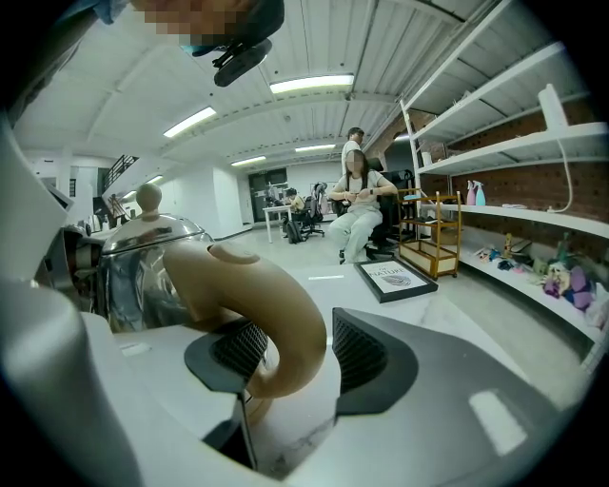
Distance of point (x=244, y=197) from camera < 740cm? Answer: Yes
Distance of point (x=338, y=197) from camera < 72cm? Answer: No
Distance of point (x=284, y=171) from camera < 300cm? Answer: No
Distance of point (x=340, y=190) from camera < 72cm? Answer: No
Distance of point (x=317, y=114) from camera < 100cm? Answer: No
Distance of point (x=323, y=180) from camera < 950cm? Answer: Yes
